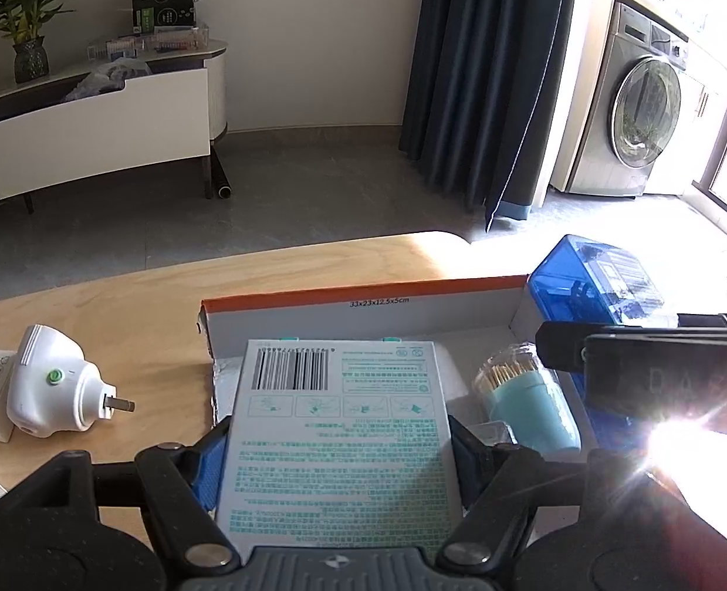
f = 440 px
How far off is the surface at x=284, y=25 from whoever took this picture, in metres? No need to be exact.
The surface at x=284, y=25 has a depth from the camera of 1.23 m.

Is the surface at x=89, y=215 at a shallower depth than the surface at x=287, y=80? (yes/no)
Yes

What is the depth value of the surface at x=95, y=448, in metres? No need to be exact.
Looking through the camera, the surface at x=95, y=448 is about 0.21 m away.

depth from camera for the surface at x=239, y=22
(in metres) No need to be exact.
The distance from the camera to the surface at x=239, y=22 is 1.17 m.

